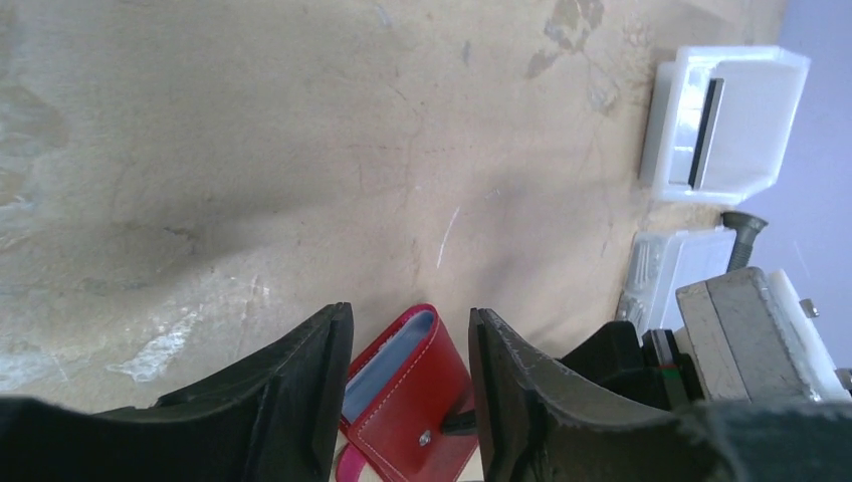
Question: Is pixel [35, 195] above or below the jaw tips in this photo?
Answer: above

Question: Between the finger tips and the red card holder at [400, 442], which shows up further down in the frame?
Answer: the red card holder at [400, 442]

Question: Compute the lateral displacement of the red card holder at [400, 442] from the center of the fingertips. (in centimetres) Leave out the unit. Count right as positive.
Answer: -0.9

